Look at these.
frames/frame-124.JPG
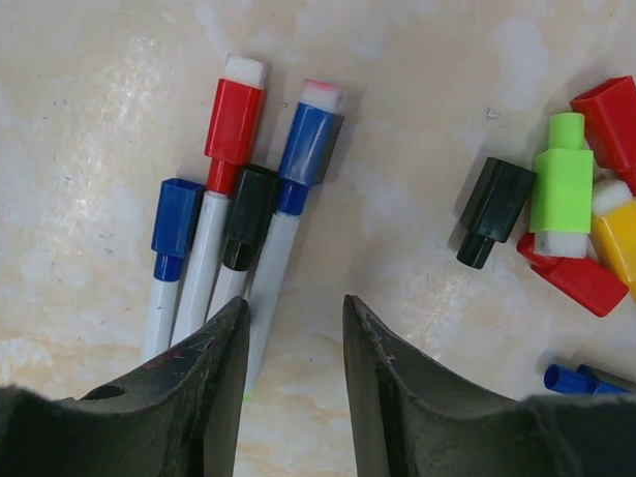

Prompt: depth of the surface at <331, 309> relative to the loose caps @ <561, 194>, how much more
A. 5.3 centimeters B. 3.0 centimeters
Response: B

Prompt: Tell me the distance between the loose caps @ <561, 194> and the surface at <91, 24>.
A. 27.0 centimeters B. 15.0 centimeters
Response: B

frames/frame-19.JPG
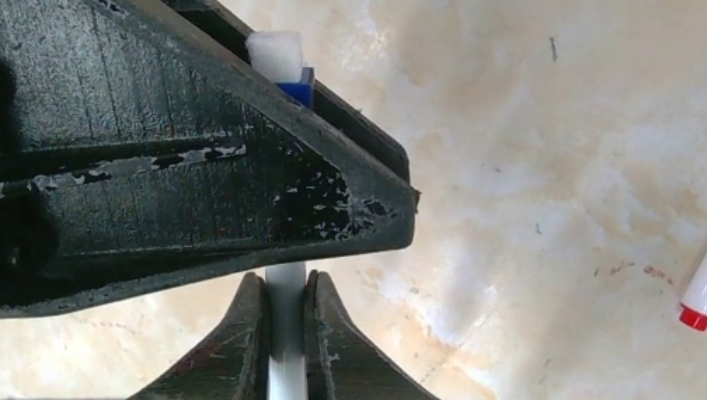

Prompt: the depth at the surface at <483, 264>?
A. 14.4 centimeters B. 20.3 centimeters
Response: B

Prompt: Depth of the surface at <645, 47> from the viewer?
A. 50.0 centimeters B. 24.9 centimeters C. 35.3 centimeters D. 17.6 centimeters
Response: D

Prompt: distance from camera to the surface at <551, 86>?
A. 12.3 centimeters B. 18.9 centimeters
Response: B

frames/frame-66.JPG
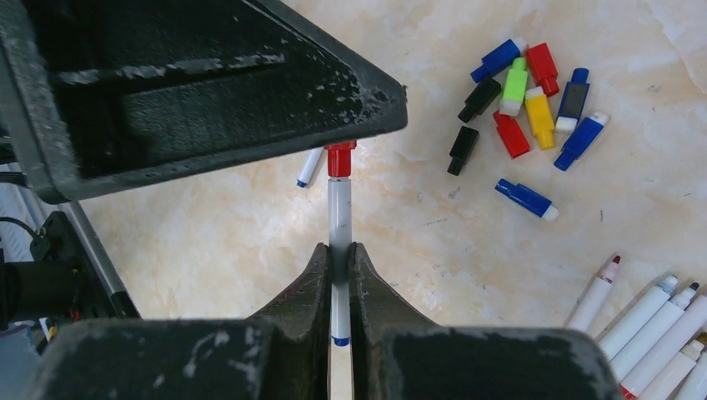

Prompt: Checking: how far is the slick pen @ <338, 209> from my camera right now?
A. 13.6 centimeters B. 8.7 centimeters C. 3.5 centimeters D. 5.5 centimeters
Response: A

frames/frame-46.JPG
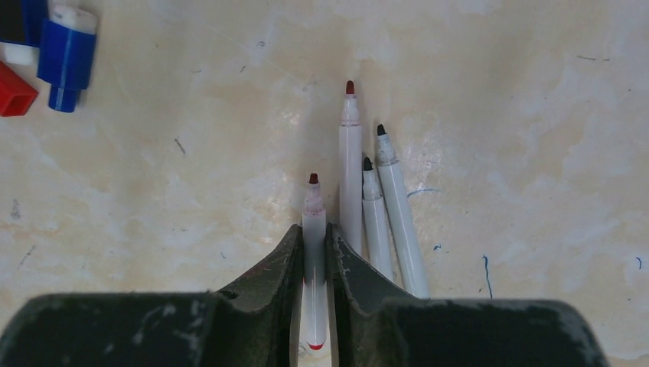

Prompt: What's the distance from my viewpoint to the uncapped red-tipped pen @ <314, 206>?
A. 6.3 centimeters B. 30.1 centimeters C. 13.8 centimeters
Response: C

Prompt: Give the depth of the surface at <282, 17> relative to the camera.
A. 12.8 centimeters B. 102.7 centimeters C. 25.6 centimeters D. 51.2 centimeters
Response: A

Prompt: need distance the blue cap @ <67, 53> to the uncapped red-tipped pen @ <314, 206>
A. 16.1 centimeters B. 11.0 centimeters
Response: B

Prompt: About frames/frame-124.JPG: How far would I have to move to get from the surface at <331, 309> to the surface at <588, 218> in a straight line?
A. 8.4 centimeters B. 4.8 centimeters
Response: A

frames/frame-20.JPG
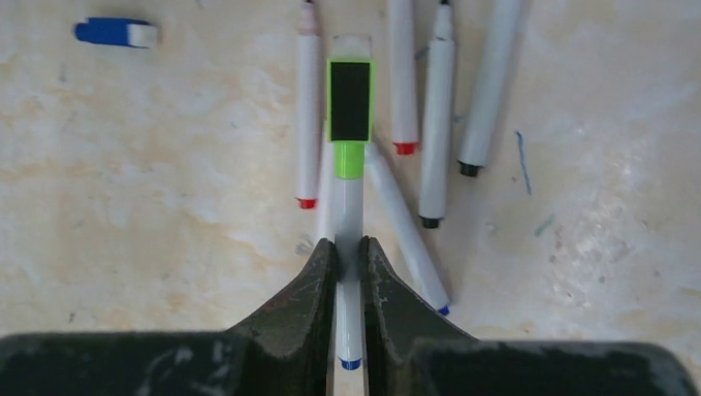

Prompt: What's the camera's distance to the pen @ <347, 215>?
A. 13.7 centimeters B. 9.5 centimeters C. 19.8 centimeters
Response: A

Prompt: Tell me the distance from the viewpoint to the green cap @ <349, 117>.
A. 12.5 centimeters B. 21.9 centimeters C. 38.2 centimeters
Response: A

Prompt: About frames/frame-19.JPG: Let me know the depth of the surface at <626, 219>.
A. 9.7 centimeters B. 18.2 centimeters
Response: B

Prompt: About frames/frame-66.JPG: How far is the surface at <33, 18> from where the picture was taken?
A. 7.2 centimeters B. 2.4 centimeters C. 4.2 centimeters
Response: A

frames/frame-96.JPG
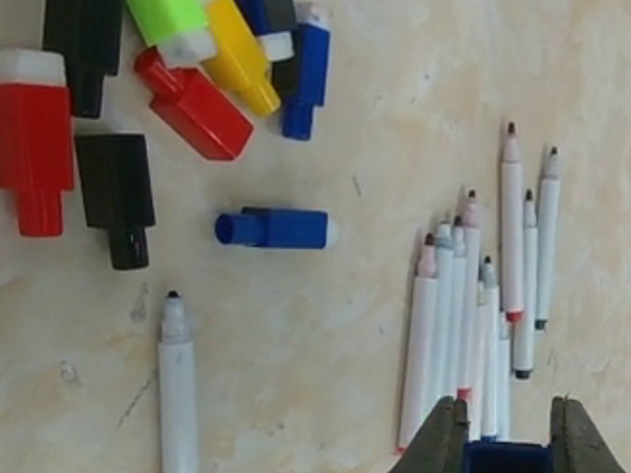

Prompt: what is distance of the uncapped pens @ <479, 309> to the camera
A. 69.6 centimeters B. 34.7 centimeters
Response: B

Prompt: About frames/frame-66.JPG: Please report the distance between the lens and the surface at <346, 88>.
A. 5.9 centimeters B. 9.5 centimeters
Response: B

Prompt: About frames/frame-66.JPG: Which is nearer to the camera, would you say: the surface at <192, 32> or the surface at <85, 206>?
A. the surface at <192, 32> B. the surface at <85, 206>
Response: A

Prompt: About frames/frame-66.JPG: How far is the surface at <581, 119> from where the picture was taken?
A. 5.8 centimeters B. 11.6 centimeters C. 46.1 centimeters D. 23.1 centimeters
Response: D

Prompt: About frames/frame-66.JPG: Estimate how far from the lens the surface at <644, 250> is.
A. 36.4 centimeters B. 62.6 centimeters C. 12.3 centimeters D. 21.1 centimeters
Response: D

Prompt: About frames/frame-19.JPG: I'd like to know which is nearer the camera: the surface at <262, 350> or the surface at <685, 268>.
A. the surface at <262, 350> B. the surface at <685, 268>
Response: A

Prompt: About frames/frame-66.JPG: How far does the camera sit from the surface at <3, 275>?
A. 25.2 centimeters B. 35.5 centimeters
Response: B

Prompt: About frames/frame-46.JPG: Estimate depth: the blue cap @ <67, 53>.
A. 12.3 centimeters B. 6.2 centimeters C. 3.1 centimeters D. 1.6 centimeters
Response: A

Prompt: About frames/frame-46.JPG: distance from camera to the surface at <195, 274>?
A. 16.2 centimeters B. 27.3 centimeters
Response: A

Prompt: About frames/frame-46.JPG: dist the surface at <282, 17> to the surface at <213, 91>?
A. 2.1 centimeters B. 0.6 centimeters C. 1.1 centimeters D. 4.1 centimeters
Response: D

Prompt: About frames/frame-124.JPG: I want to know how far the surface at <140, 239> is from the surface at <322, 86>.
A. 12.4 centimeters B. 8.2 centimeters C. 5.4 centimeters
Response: B

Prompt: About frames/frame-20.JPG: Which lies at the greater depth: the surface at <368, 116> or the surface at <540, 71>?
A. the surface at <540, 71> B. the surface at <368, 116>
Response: A

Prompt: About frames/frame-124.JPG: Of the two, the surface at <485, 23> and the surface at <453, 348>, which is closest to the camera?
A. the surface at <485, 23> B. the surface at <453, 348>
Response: A

